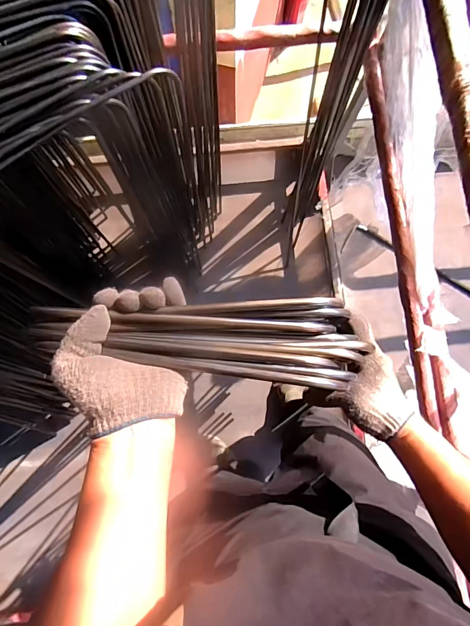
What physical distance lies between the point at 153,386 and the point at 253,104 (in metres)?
2.723

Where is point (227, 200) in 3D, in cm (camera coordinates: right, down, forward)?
(-2.7, -42.2, 144.3)

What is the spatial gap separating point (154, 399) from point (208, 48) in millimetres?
804

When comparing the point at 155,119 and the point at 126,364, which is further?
the point at 155,119

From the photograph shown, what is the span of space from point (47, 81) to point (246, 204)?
93.6 cm

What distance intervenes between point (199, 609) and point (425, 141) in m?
0.854

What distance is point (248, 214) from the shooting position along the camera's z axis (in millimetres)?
1457

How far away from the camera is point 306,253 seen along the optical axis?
56.51 inches

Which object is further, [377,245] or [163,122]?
[377,245]

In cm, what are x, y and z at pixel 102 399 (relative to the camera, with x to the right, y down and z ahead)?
(-11.0, 7.2, 31.9)

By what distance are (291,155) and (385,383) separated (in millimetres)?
1207

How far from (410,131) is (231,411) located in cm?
98.0

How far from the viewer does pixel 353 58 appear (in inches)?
33.58

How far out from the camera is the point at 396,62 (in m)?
0.798

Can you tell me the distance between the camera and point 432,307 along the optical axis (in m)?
0.821

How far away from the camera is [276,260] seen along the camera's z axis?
1.423 m

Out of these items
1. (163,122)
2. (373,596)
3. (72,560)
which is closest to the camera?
(373,596)

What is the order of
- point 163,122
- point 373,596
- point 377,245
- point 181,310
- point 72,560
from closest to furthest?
point 373,596, point 72,560, point 181,310, point 163,122, point 377,245

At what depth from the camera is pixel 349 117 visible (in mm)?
1155

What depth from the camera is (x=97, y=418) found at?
324 mm

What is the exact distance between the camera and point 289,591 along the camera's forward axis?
299mm

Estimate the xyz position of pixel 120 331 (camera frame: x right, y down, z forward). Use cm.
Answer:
(-10.9, 1.8, 36.5)

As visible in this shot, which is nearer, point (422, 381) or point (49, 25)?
point (49, 25)
